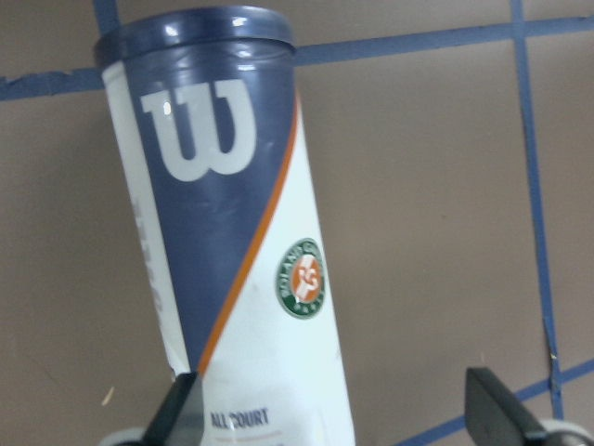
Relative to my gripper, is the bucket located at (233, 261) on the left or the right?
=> left
